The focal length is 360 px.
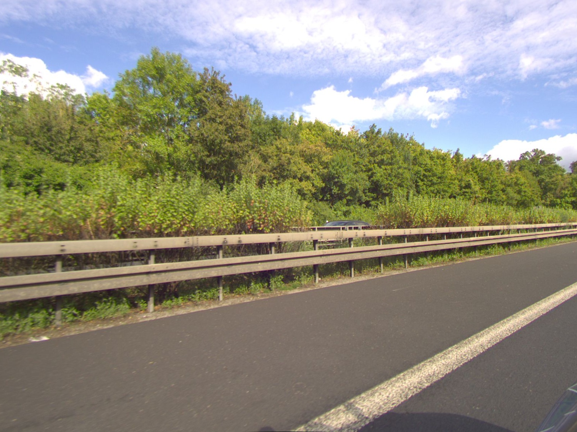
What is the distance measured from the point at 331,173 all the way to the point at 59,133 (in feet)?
75.0

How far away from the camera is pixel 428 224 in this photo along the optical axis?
1235 cm

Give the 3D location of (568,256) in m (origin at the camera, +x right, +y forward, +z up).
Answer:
(10.17, 12.93, -1.42)

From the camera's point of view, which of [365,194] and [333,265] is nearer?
[333,265]

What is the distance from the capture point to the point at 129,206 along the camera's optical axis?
607 centimetres

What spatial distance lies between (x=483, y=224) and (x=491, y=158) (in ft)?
210

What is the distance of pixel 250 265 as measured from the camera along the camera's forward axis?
6945 millimetres

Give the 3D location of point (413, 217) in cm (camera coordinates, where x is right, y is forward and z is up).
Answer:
(422, 1210, -4)

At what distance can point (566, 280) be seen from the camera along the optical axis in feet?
27.0

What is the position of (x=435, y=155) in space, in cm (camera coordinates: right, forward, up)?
(2046, 4933, 812)

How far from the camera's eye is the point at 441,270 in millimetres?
9459

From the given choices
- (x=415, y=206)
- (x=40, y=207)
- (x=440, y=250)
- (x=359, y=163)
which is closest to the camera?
(x=40, y=207)

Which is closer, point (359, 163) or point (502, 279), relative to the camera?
point (502, 279)

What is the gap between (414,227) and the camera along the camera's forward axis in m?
11.3

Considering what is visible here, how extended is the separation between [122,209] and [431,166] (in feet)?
153

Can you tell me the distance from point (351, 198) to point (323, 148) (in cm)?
756

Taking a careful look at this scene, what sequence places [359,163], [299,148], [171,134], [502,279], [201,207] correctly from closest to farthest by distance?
[201,207], [502,279], [171,134], [299,148], [359,163]

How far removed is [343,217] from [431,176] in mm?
17560

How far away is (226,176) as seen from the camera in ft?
94.9

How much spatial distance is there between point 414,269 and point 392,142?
113 ft

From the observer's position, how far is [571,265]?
34.8ft

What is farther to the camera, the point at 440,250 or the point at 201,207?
the point at 440,250

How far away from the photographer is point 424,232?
11.7m
